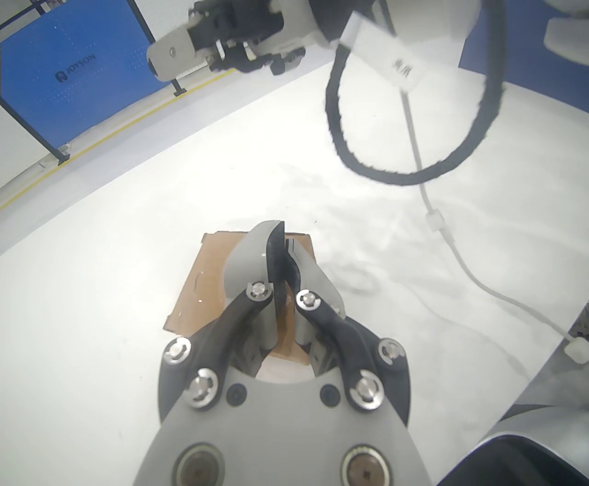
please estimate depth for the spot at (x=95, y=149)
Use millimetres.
2268 mm

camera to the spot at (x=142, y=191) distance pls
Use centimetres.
38.9 cm

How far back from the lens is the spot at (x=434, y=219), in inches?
9.3 in

